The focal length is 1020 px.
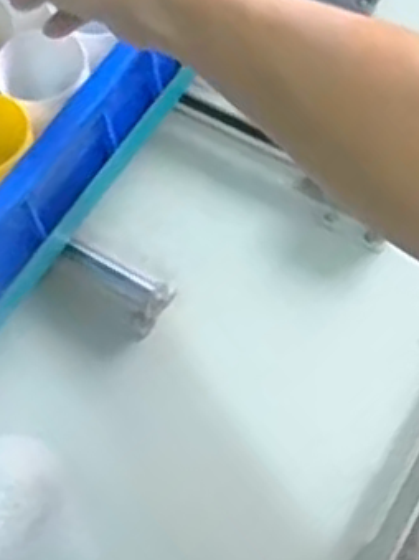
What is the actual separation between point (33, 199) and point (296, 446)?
24.9 cm

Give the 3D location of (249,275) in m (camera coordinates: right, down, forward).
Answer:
(0.031, -0.004, 0.773)

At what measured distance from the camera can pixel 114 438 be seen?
0.70 meters

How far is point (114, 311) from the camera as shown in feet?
2.41

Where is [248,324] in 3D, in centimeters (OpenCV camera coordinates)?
(2.9, 3.2, 75.4)

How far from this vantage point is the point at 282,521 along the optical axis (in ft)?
2.28

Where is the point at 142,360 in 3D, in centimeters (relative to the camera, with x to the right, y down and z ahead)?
(-4.7, 5.7, 73.0)

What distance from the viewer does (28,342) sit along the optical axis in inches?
28.08

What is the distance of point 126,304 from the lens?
0.73 metres

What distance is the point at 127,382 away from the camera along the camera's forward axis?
2.365 feet

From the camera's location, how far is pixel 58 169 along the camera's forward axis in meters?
0.69

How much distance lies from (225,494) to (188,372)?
88 millimetres

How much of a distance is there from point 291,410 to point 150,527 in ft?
0.41

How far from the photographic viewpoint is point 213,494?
2.294 feet

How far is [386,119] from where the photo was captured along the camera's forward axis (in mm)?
344
